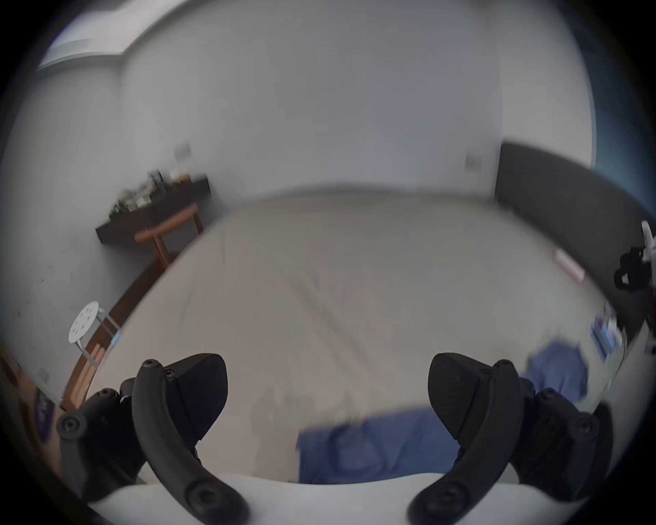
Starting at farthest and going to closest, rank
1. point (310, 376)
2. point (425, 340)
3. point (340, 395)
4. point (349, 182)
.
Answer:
1. point (349, 182)
2. point (425, 340)
3. point (310, 376)
4. point (340, 395)

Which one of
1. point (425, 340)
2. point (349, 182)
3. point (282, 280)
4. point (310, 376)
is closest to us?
point (310, 376)

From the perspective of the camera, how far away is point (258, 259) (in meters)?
0.642

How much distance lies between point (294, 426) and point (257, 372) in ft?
0.419

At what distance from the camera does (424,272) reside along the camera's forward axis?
0.527 metres

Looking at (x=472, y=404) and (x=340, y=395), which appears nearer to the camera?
(x=472, y=404)

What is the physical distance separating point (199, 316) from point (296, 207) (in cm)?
76.6

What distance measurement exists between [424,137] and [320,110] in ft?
2.284

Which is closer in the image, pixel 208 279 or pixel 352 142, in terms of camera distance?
pixel 208 279

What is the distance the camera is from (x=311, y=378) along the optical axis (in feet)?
1.026

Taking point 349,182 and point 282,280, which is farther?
point 349,182

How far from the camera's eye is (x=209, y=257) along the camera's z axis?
26.81 inches

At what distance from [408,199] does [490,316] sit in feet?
2.851

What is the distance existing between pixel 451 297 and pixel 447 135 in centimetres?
121.9

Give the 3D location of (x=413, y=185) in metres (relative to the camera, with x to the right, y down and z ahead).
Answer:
(0.603, -0.549, 1.222)

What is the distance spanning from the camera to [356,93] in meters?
0.885

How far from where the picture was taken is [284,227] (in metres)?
0.834

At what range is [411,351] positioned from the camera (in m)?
0.339

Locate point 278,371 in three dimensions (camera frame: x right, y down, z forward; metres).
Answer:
(-0.094, 0.205, 0.325)

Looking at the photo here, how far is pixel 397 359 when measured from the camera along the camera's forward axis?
0.330 m

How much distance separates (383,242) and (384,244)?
0.038 feet

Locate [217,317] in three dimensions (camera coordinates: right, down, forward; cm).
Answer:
(-28.5, 13.9, 43.6)

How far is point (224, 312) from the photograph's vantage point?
1.474 feet
